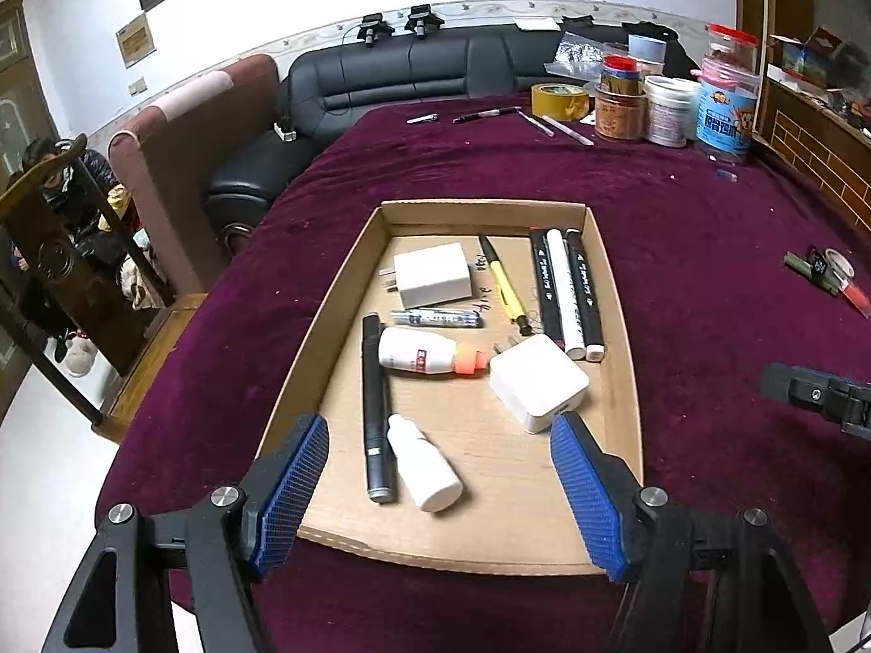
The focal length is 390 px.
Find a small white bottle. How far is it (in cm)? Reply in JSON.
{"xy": [425, 464], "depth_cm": 19.6}
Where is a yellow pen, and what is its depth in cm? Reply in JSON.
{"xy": [507, 291], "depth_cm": 29.7}
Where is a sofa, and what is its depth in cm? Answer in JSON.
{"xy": [371, 77], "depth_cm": 133.3}
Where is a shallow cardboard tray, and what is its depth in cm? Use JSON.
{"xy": [623, 335], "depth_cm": 22.3}
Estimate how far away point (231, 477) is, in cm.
21.6
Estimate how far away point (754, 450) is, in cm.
18.2
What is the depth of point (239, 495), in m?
0.071
